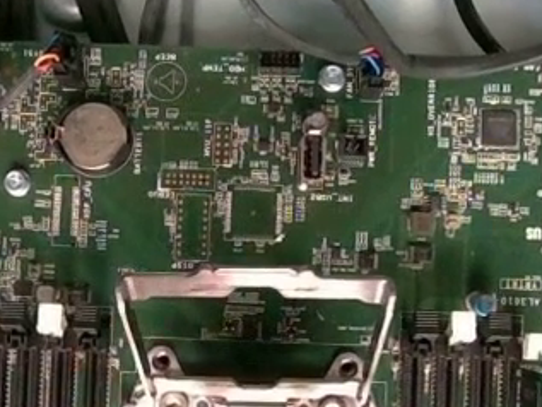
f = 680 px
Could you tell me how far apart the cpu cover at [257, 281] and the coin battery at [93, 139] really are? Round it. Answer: 6 cm.
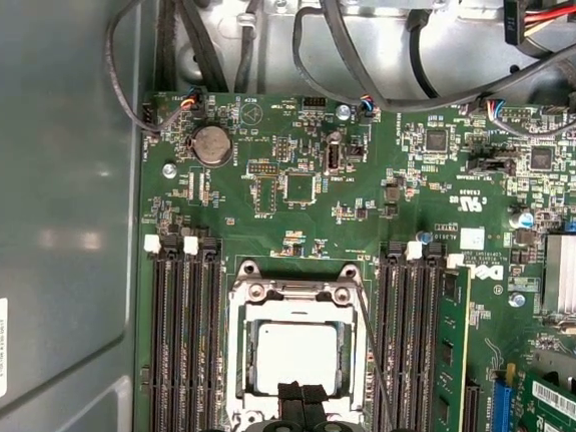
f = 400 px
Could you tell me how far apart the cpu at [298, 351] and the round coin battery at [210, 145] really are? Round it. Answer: 12 cm.
